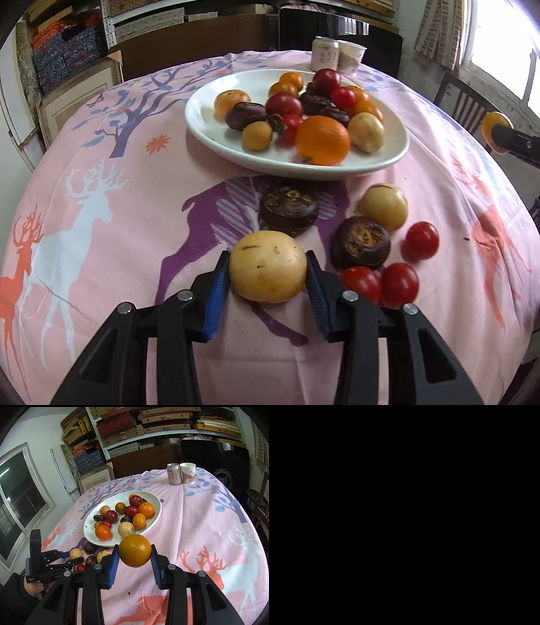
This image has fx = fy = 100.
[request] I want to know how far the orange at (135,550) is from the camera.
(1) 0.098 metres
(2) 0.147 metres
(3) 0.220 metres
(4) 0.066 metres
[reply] 1
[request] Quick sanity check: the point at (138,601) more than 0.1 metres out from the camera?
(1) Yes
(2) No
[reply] 1
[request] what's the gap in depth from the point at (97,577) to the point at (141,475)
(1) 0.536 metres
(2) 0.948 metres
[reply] 1
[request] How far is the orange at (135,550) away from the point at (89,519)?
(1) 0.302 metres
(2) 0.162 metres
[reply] 1
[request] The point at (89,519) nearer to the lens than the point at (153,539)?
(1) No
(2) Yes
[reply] 1
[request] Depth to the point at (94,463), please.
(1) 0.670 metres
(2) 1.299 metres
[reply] 2
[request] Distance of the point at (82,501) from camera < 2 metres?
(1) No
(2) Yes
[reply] 2
